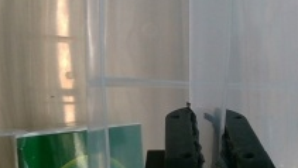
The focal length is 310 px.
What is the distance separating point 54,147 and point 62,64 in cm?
10.4

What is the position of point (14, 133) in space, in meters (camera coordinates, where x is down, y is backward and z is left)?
(0.027, -0.173, 0.073)

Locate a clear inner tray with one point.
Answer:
[259,51]

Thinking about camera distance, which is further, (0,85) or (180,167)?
(0,85)

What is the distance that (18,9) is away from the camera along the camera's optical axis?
25.4 cm

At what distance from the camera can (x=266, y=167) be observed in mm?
76

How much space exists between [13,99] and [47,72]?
0.03m

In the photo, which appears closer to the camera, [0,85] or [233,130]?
[233,130]

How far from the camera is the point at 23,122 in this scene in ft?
0.80

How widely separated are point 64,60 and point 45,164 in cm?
11.4

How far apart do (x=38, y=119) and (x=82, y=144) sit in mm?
83

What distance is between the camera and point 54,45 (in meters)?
0.26

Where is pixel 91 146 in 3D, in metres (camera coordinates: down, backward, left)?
(0.037, -0.183, 0.034)

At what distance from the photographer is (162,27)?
11.04 inches

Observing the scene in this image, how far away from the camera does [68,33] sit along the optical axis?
26.8cm

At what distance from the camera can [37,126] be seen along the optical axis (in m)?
0.25

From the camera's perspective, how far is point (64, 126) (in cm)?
25.6
